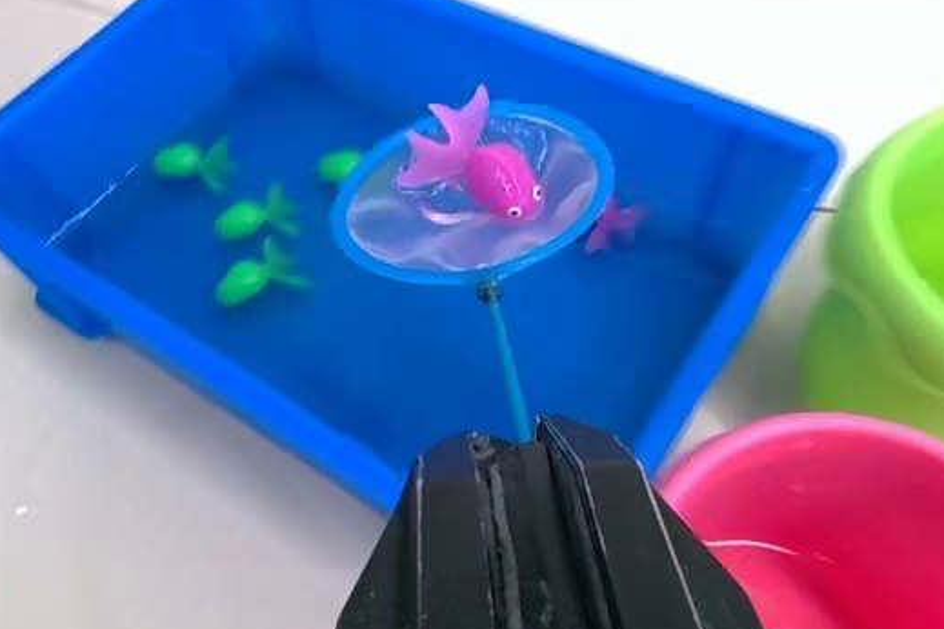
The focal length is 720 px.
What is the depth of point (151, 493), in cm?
28.7
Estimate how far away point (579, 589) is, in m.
0.064
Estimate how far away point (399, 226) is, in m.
0.204
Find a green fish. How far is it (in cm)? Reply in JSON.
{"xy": [248, 277], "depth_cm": 30.3}
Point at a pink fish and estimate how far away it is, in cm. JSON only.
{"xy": [499, 177], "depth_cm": 20.2}
